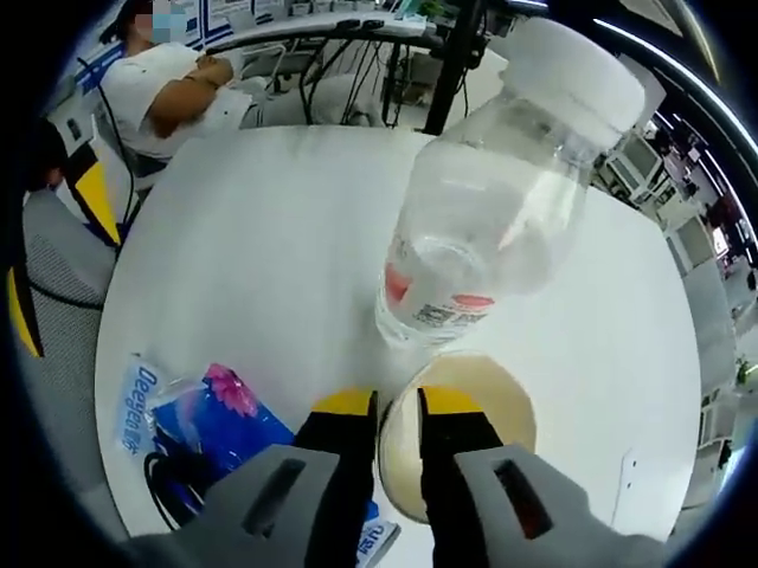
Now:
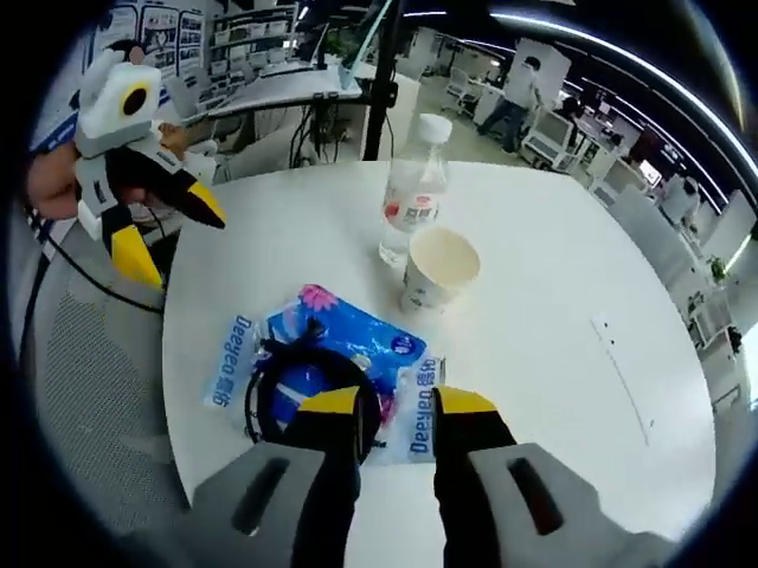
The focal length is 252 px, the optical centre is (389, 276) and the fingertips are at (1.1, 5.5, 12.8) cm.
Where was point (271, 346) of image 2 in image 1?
[161, 439]
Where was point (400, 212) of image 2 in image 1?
[411, 300]
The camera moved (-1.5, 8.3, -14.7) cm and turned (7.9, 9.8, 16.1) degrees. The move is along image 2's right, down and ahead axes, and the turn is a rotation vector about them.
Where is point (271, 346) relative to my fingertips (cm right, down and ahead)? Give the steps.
Same point in image 1: (161, 439)
Lens distortion: too large to triangulate
Estimated depth: about 18.6 cm
Right of the camera: about -9.8 cm
Down from the camera: about 5.8 cm
Offset = (right, down, depth) - fingertips = (-9.8, 5.8, 18.6) - (1.1, 5.5, 12.8) = (-10.9, 0.3, 5.8) cm
Between the fingers? no
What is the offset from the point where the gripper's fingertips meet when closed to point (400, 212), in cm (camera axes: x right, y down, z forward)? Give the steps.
Same point in image 1: (411, 300)
Lens distortion: small
Corrected for the turn = (411, 300) rotated by (-7.9, -9.8, -16.1) degrees = (379, 334)
Disparity in y = 334 - 212 = 122 px
Pixels from centre = 334 - 276 = 58 px
Depth = (focal length * move down - pixels from centre * move ahead) / disparity = (252 * 8.3 - 58 * (-14.7)) / 122 = (2091.6 - (-852.6)) / 122 = 2944.2 / 122 = 24.1 cm
Right of the camera: about 1.1 cm
Down from the camera: about -6.3 cm
Offset = (right, down, depth) - fingertips = (1.1, -6.3, 24.1) - (1.1, 5.5, 12.8) = (0.0, -11.8, 11.3) cm
Between the fingers? no
